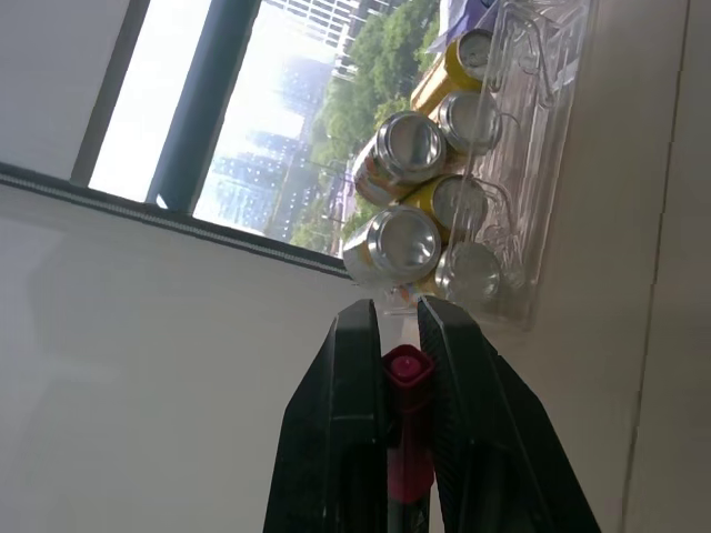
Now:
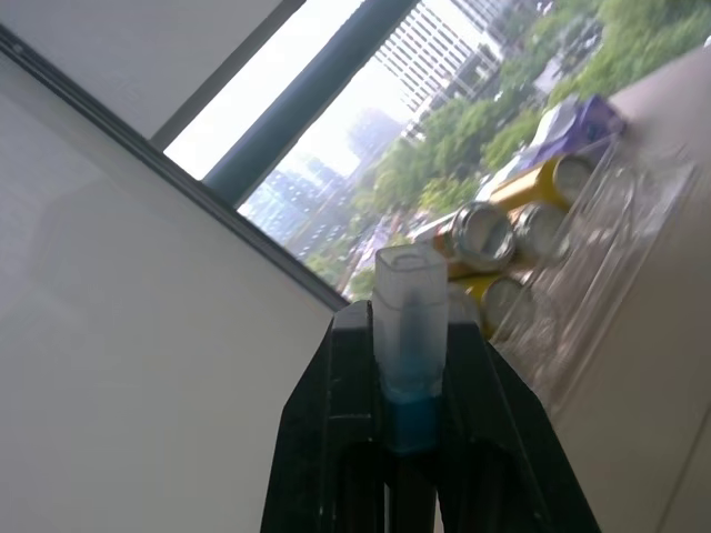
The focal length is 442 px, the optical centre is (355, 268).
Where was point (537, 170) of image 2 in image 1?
[443, 61]
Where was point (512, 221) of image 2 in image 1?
[436, 121]
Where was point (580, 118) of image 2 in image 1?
out of view
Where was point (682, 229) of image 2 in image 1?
[596, 63]
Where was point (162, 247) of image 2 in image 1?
[139, 274]
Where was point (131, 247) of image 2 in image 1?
[111, 286]
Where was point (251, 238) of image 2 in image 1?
[216, 234]
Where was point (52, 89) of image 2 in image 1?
out of view
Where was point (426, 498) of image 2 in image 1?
on the gripper
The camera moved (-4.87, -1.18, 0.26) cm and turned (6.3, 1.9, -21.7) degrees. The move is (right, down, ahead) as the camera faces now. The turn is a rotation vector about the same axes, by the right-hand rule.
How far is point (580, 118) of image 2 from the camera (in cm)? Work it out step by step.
In image 1: out of view, so can't triangulate
Depth by eye: about 52.5 cm
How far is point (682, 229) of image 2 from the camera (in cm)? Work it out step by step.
In image 1: (596, 63)
Lens distortion: small
Without the rotation = (596, 63) rotated by (-6.3, -1.9, 21.7) degrees = (617, 215)
Disparity in x = 617 - 682 = -65 px
Pixels from centre = 617 - 355 = 262 px
Depth = (focal length * move right - pixels from centre * move ahead) / disparity = (442 * (-4.87) - 262 * 0.26) / (-65) = (-2152.54 - 68.12) / (-65) = -2220.66 / (-65) = 34.2 cm
